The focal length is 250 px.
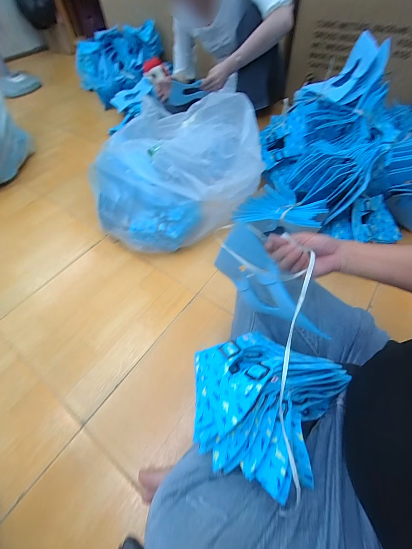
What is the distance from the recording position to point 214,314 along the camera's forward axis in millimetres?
661

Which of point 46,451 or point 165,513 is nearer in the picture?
point 165,513

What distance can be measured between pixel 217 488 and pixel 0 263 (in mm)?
913

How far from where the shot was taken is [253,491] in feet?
1.001

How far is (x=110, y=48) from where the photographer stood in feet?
5.010

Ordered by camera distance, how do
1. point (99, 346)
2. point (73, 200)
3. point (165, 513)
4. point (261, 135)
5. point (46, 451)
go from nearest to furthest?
point (165, 513) < point (46, 451) < point (99, 346) < point (261, 135) < point (73, 200)

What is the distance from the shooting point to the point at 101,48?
1.543 metres

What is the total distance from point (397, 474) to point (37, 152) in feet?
5.551

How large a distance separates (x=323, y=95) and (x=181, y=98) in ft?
1.933

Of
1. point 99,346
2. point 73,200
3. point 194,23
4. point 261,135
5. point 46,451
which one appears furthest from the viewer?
point 194,23

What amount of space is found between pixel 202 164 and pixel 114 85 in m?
1.285

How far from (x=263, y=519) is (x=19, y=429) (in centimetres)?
53.1

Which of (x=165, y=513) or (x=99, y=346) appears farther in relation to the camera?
(x=99, y=346)

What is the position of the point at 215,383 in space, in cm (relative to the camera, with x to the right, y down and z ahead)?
(1.4, 16.3, 36.6)

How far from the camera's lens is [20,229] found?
894 mm

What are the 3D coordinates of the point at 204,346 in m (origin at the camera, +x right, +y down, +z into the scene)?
(-0.003, 0.182, 0.618)

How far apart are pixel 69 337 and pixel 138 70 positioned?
1.585 m

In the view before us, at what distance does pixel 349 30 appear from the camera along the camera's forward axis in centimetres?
101.3

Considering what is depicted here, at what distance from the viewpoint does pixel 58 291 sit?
29.16 inches

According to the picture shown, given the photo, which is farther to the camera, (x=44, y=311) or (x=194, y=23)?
(x=194, y=23)

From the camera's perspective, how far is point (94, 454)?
19.79 inches

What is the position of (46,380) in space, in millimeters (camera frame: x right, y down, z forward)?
(-379, 252, 586)

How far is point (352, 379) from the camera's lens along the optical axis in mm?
399
